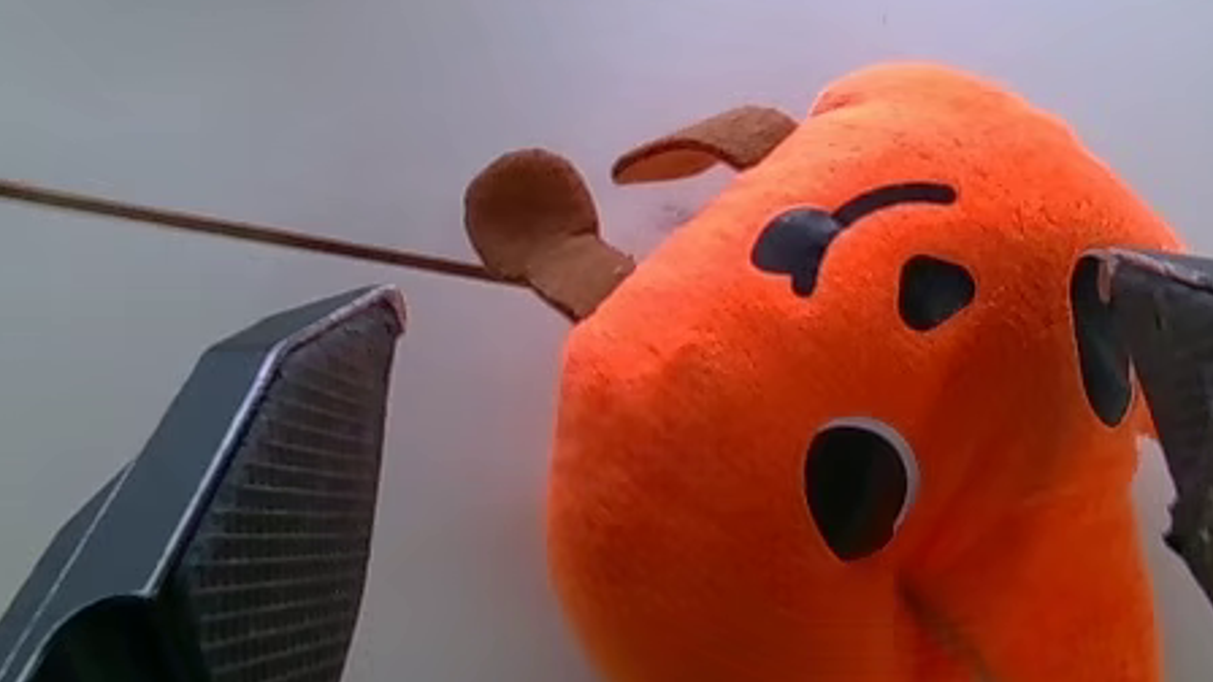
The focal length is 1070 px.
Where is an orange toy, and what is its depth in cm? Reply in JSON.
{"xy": [878, 410], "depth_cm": 11.2}
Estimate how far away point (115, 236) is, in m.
0.158
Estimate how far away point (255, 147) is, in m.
0.169
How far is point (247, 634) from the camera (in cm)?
6.9
